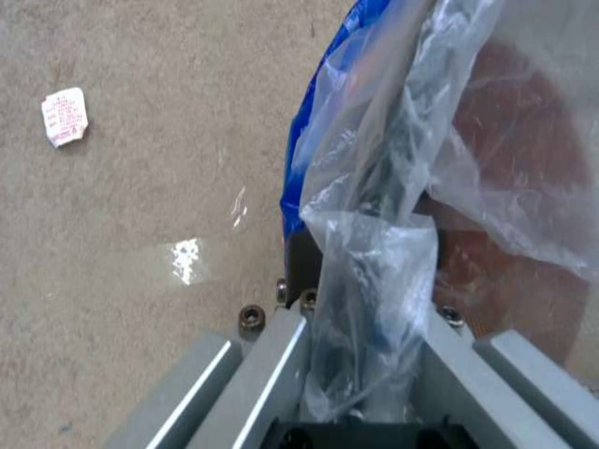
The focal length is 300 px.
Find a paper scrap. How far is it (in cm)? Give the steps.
Location: (64, 116)
Edges: (44, 121), (87, 113)
Span in pixels = √((87 - 44)² + (121 - 113)²) = 44 px
Real span ≈ 4.9 cm
Depth = focal length × real span / span in pixels = 300 × 4.9 / 44 = 33.4 cm
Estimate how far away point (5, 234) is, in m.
0.353
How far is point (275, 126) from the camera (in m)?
0.399
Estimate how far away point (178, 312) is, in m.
0.379
